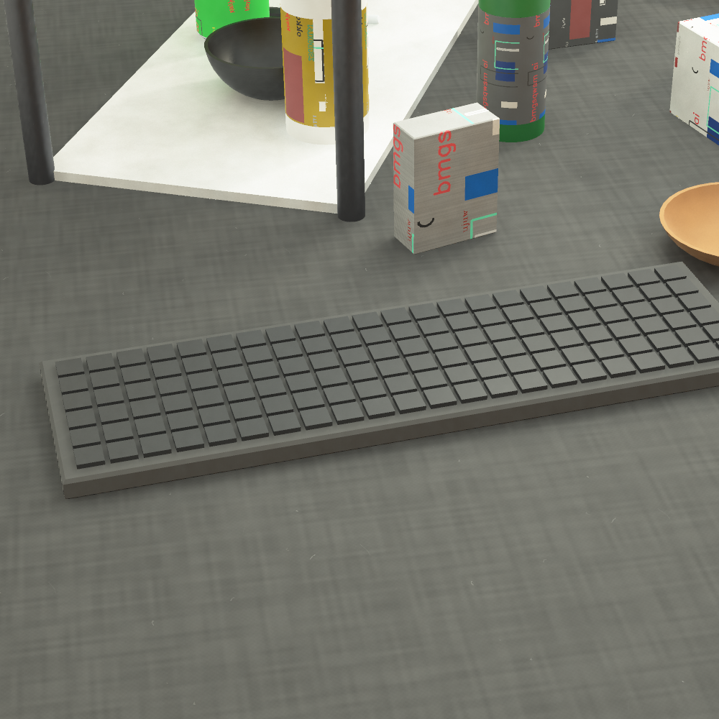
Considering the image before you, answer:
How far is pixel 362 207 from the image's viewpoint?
1202mm

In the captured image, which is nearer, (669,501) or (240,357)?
(669,501)

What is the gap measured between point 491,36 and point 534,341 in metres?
0.334

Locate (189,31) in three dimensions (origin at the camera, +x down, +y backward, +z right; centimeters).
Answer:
(-29.6, -149.5, -15.4)

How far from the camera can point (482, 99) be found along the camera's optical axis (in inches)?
51.35

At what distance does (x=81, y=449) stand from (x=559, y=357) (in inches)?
11.63

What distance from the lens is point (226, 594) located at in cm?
86.5

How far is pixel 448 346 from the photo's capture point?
1030mm

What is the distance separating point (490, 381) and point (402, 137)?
215 millimetres

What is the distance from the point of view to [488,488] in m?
0.937

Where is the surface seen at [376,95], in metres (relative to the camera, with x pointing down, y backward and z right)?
(-0.219, -1.370, 0.014)

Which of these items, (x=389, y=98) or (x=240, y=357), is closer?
(x=240, y=357)

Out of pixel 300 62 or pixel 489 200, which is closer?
pixel 489 200

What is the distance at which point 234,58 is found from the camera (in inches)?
55.03

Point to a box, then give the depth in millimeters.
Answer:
(445, 177), 1140 millimeters

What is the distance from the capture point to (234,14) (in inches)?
56.99

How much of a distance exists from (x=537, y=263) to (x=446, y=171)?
3.53 inches

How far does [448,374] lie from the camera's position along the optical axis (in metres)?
1.004
